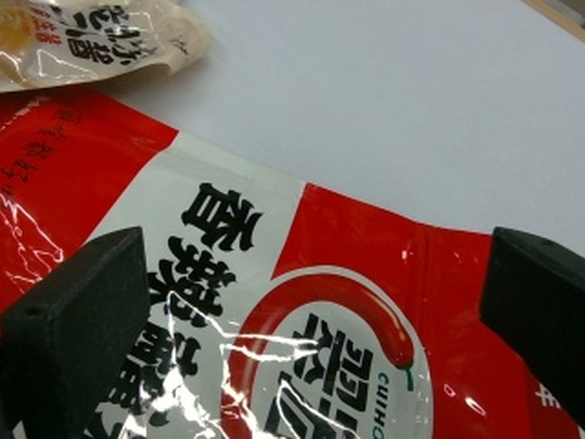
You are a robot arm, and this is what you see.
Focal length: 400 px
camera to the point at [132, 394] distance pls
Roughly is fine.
It's about 11 cm away.
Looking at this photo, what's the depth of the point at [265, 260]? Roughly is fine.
It's roughly 14 cm from the lens.
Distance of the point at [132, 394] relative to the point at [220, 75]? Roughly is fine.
Estimated: 15 cm.
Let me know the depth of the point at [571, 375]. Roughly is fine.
Close to 7 cm.
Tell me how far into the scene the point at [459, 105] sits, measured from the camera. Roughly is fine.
Maybe 24 cm.
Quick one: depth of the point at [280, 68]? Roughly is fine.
The depth is 21 cm.
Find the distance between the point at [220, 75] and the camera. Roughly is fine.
About 20 cm from the camera.
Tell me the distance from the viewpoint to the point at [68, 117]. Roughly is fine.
I'd say 14 cm.
